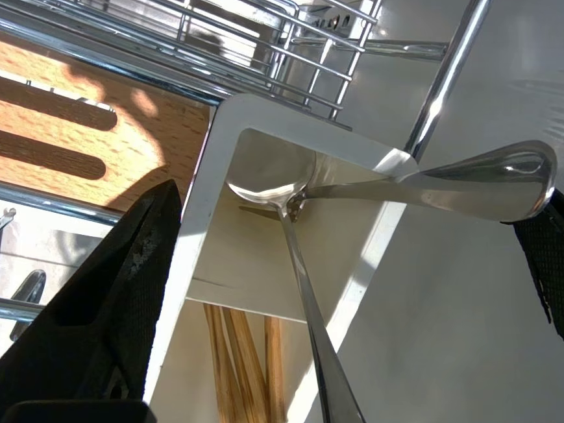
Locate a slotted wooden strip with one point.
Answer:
(32, 123)

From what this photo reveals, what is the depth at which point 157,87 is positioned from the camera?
181mm

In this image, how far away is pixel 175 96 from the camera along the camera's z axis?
0.603ft

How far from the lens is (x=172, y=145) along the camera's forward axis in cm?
19.2

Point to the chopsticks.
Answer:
[245,370]

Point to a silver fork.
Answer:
(485, 185)

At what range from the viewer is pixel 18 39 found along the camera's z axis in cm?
16.9

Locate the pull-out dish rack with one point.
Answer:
(291, 59)

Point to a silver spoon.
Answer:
[307,298]
